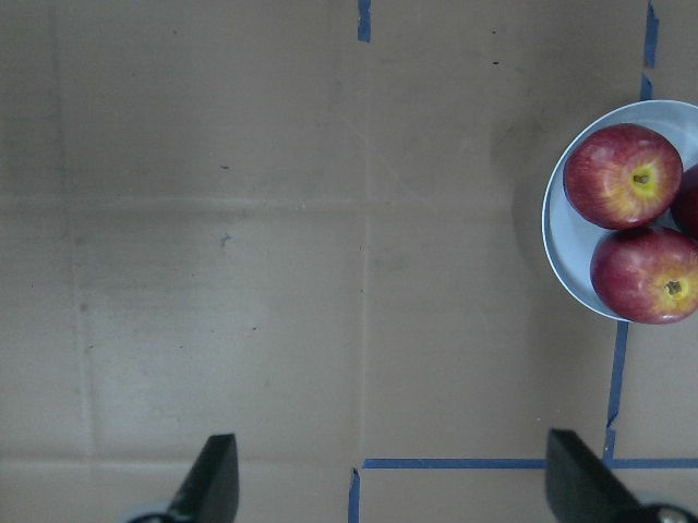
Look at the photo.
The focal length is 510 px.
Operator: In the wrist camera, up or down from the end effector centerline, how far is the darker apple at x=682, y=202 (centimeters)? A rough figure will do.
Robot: 8 up
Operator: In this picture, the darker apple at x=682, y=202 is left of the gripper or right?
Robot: right
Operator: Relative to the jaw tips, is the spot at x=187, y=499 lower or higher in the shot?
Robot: lower
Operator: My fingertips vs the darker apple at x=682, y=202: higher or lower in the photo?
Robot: lower
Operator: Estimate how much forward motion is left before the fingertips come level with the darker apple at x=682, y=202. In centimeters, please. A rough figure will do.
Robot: 25
